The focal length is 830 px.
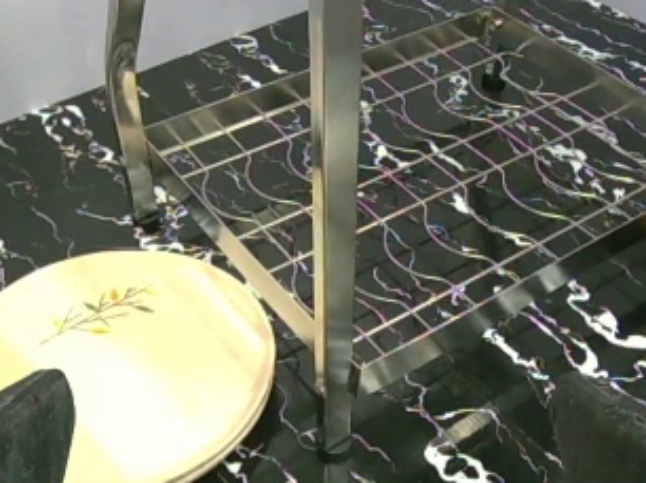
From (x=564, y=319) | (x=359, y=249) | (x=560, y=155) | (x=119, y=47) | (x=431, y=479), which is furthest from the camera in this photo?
(x=560, y=155)

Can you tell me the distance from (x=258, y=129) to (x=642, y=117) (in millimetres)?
350

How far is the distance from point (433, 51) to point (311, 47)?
48.9 cm

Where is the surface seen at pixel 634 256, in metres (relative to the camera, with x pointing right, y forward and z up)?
(0.244, 0.642, -0.012)

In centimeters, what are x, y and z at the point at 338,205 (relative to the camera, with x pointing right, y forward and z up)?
(0.7, 38.0, 1.6)

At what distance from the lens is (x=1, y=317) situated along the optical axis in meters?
0.56

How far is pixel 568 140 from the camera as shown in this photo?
0.75 m

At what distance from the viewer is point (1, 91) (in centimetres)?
75.6

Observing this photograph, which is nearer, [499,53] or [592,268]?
[592,268]

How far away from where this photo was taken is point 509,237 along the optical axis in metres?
0.66

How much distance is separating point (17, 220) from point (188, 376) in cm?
23.8

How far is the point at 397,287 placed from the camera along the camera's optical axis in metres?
0.61

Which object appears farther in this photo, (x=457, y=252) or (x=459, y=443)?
(x=457, y=252)

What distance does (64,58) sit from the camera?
779 mm

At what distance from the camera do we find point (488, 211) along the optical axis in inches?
26.78

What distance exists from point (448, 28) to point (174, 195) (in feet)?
1.06

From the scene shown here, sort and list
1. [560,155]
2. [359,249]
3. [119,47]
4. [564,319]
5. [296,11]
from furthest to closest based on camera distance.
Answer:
1. [296,11]
2. [560,155]
3. [359,249]
4. [564,319]
5. [119,47]

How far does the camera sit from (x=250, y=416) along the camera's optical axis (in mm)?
504

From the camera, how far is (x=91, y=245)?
25.47 inches

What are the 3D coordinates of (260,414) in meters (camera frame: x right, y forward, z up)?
(-0.040, 0.529, -0.112)

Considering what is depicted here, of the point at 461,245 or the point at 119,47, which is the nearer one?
the point at 119,47

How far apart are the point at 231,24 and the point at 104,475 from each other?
1.793ft

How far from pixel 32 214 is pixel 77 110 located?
151mm
